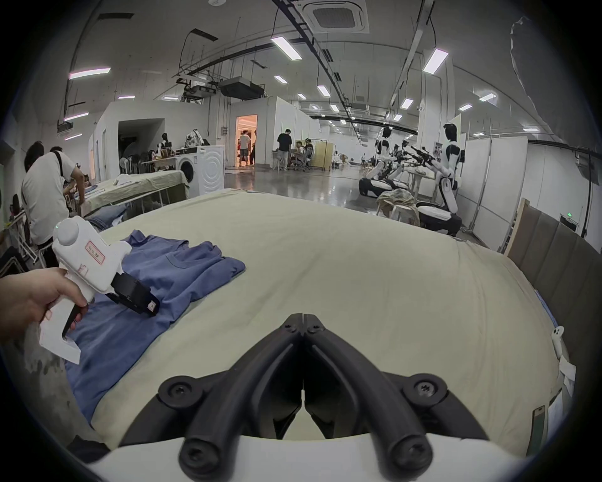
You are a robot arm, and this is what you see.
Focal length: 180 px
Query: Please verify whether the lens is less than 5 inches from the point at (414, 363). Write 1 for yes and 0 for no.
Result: 0
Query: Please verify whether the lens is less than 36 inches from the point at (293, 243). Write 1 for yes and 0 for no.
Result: 1
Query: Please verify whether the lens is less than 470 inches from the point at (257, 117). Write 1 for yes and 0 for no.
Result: 1
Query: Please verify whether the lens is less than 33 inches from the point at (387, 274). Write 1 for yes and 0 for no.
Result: 1
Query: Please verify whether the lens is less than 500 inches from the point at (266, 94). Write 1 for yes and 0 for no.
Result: 1
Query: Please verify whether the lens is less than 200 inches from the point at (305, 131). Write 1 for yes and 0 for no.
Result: 0
